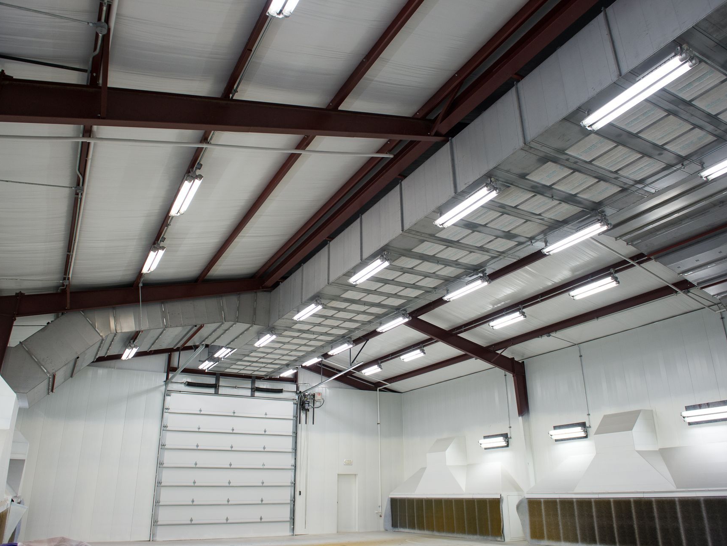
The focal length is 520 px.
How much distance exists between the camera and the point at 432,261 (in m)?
13.3

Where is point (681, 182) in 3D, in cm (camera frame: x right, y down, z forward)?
(600, -170, 971)

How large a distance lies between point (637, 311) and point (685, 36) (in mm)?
13559

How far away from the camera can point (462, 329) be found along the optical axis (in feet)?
72.5

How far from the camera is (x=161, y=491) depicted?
24232 millimetres

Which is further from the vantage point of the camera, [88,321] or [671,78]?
[88,321]

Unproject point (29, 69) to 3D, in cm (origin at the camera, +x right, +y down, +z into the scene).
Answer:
(-500, -304, 777)

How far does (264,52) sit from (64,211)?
618 centimetres

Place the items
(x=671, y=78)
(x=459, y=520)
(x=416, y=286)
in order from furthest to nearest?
(x=459, y=520)
(x=416, y=286)
(x=671, y=78)

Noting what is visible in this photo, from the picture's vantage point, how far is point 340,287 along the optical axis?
1512cm

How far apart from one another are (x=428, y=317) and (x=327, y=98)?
13.8m

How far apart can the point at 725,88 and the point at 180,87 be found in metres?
8.45

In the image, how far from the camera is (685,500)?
597 inches

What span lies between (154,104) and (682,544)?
17.8m

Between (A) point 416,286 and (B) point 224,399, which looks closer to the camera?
(A) point 416,286

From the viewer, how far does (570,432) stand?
67.5 feet

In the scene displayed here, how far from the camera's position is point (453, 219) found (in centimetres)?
1067

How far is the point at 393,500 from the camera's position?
94.7 feet

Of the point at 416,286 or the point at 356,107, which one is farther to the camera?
the point at 416,286

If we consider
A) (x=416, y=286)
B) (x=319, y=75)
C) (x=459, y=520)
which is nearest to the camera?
(x=319, y=75)

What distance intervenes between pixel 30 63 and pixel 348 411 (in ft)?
84.2

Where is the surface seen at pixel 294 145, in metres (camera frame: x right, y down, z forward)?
(-1.46, -2.68, 10.92)

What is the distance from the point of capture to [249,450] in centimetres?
2687
